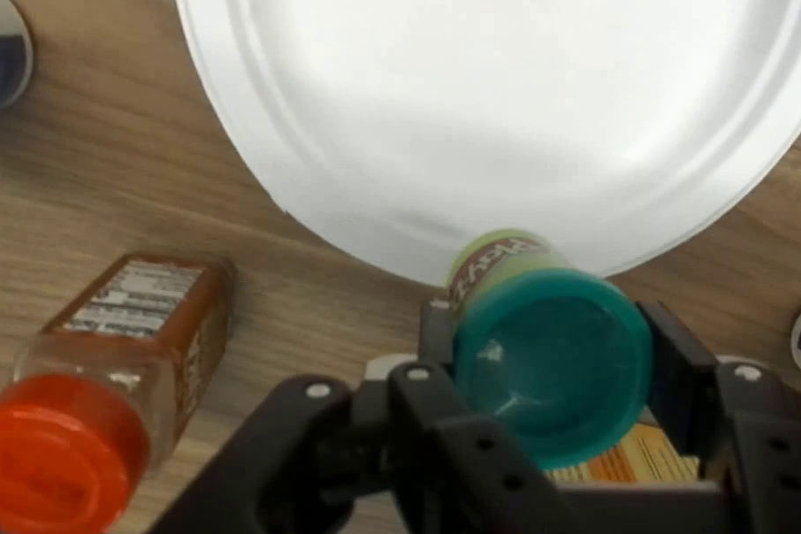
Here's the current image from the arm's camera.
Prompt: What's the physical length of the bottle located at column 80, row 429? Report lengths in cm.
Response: About 10.7 cm.

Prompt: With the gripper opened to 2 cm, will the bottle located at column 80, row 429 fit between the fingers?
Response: Nope.

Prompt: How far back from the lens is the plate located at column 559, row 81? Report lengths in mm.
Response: About 233 mm.

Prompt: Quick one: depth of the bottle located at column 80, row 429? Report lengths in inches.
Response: About 6.3 in.

